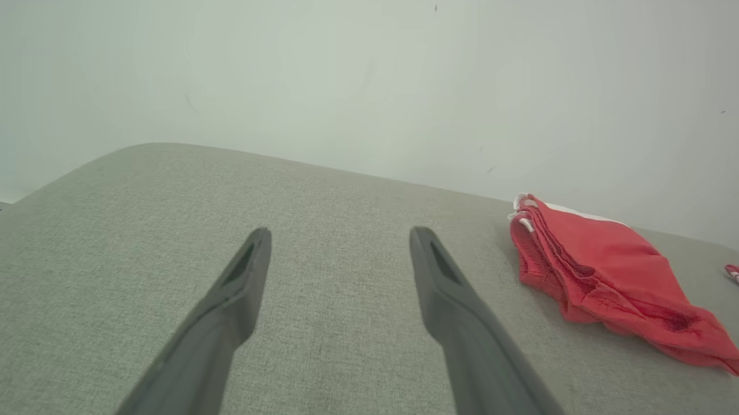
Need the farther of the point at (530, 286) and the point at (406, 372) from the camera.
the point at (530, 286)
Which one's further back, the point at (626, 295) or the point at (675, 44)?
the point at (675, 44)
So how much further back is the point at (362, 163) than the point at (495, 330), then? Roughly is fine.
62 centimeters
